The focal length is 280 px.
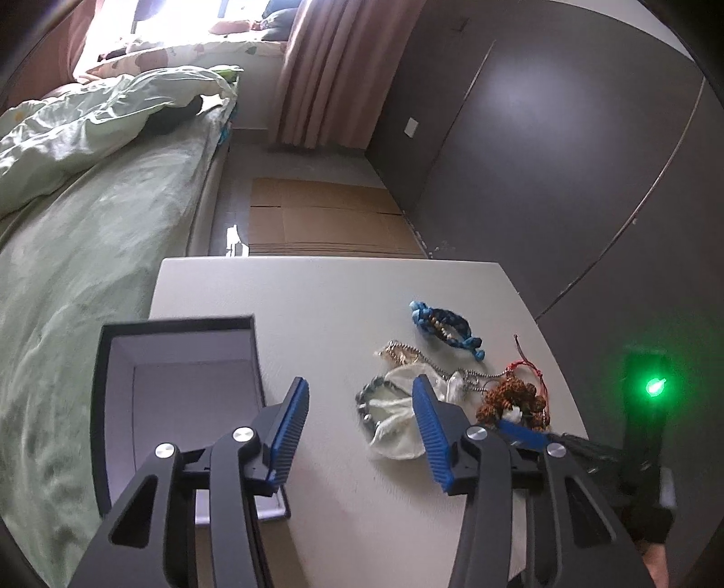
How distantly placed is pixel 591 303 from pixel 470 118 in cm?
74.9

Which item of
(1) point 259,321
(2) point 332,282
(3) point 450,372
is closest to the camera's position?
(1) point 259,321

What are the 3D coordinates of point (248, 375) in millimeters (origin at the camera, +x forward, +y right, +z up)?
(187, -82, -48)

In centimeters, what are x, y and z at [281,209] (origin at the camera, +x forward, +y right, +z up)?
(103.8, -32.4, 40.4)

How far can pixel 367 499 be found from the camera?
0.532ft

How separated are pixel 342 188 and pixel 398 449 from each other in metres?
1.285

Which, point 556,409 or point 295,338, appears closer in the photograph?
point 295,338

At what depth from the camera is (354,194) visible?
1.252 metres

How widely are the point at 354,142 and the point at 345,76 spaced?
1.464 feet

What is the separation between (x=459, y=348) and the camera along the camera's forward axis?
0.883ft

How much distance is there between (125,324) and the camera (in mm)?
123

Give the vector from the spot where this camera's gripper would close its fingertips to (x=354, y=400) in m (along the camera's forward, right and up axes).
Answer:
(0.077, -0.005, -0.036)

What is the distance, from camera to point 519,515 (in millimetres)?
170

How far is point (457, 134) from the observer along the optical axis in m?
0.854

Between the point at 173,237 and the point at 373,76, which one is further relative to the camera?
the point at 373,76

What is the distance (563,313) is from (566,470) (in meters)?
0.699

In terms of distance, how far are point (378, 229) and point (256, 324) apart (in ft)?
3.240

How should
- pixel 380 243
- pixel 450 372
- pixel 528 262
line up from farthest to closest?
pixel 380 243 → pixel 528 262 → pixel 450 372

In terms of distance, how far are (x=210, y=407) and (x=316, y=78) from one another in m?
1.495

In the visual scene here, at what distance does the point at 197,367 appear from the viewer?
0.578 feet

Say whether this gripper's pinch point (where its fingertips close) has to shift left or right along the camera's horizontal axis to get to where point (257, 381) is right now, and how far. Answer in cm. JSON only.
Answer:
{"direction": "left", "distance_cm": 5.6}

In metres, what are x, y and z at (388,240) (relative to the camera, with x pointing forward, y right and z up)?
(1.103, 0.110, 0.280)

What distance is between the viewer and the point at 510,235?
2.376 feet

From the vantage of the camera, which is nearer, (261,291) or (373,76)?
(261,291)

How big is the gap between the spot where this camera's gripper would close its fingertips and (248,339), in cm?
8.0

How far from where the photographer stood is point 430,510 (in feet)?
0.543

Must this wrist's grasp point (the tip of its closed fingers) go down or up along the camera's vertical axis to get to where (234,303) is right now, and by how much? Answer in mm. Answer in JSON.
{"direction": "up", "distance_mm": 40}
